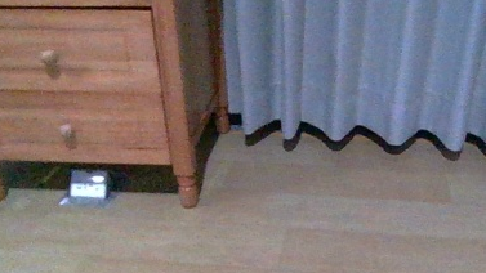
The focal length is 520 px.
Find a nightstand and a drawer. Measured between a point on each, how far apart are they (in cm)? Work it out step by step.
Nightstand: at (77, 45), depth ≈ 86.1 cm
Drawer: at (43, 49), depth ≈ 86.6 cm
Gap in the image plane ≈ 6.2 cm
Depth gap = 86.6 - 86.1 = 0.5 cm
Distance = √(gap in the image plane² + depth gap²) = √(6.2² + 0.5²) = 6.2 cm
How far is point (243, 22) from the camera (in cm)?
105.2
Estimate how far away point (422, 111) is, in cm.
115.3
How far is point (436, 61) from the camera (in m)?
1.09
